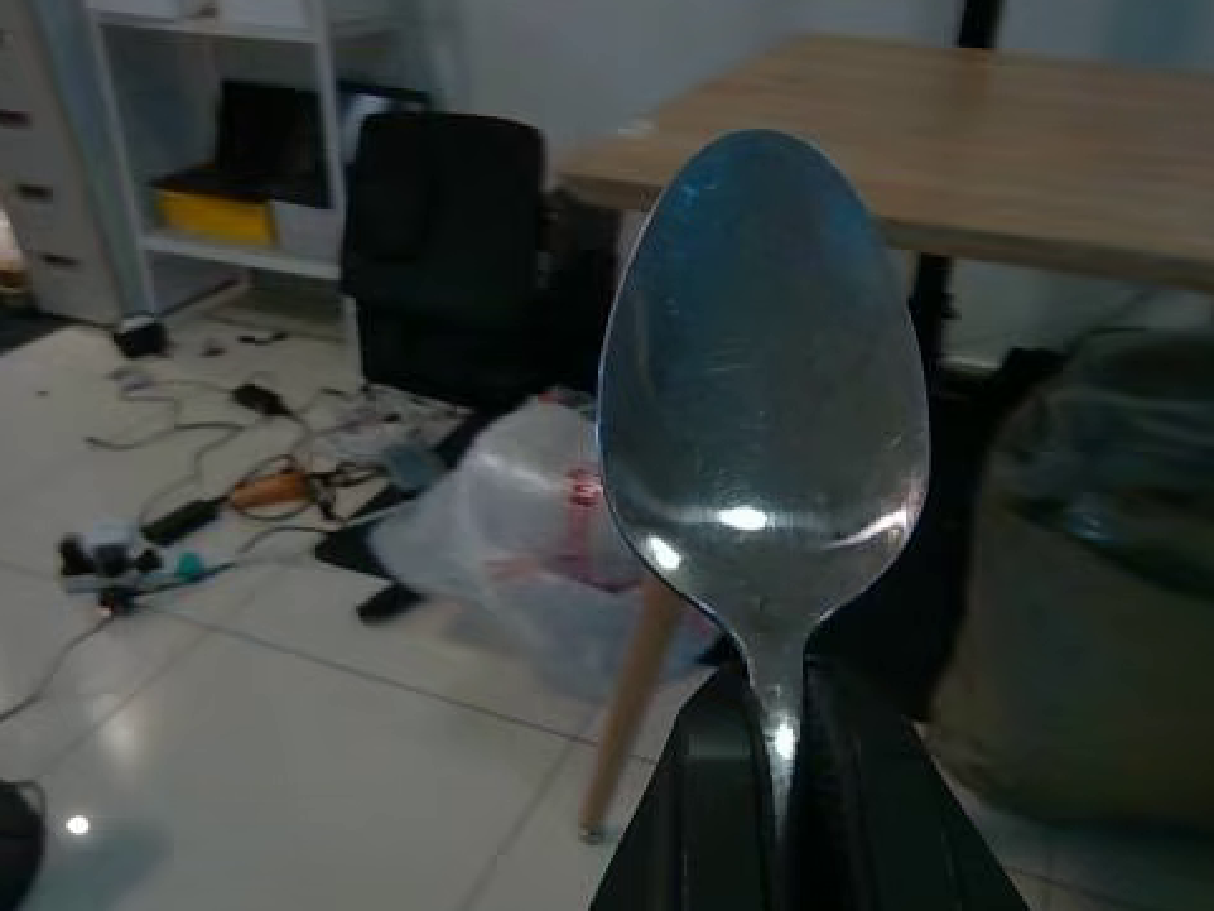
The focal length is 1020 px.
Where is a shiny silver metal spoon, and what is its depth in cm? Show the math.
Location: (763, 402)
Endpoints: (604, 481), (927, 481)
Span in the image = 927 - 604 = 323 px
Actual span ≈ 3.7 cm
Distance = focal length · actual span / span in the image = 1020 · 3.7 / 323 = 11.7 cm
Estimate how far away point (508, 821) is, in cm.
104.0
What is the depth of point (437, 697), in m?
1.18
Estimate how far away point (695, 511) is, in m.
0.12
